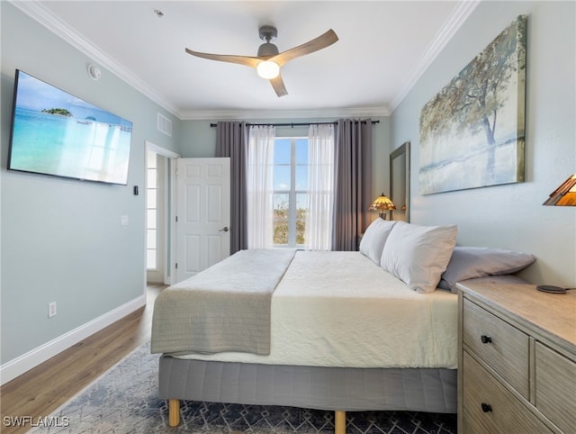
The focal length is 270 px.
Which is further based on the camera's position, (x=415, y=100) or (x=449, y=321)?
(x=415, y=100)

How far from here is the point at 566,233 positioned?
1217 mm

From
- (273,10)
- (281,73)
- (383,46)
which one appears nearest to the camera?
(273,10)

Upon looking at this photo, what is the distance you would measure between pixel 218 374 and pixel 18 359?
164 centimetres

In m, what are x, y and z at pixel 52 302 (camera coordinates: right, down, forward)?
(-1.92, 0.69, 2.23)

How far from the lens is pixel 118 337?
8.51ft

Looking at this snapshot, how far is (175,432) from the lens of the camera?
57.6 inches

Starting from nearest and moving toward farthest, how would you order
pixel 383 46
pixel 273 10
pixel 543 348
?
pixel 543 348 → pixel 273 10 → pixel 383 46

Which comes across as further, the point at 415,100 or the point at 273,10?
the point at 415,100

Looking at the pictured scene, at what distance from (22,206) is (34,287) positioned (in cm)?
62

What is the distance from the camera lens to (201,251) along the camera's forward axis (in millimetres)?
4273

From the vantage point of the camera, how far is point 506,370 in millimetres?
948

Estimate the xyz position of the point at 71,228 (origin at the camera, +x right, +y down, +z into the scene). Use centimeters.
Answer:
(-191, 10, 241)

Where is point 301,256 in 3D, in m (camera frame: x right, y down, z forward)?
(0.14, 0.41, 2.84)

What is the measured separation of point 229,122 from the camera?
4.28 m

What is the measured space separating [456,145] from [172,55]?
273 cm

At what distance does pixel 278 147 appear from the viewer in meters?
4.40

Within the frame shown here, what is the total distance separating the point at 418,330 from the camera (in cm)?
137

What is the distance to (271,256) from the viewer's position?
2693 millimetres

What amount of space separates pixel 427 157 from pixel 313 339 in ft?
6.93

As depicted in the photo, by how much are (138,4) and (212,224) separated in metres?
2.80

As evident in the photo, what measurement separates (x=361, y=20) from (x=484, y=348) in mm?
2376

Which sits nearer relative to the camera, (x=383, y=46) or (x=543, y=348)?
(x=543, y=348)
